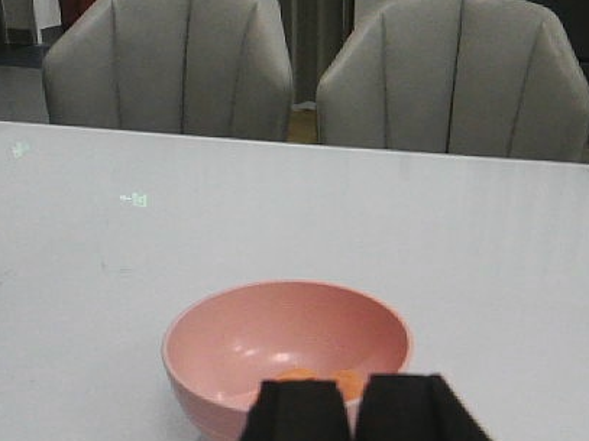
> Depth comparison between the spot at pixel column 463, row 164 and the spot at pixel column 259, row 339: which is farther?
spot at pixel column 463, row 164
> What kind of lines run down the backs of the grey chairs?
Dark vertical seams
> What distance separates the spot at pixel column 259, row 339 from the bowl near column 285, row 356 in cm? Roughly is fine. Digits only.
2
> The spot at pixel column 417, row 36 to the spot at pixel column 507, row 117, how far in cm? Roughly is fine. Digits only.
22
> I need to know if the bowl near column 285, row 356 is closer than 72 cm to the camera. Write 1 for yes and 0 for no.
1
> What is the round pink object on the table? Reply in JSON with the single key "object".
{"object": "bowl"}
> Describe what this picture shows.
A dark gripper is at the near edge of a pink bowl with orange items inside, on a white table with grey padded chairs behind it.
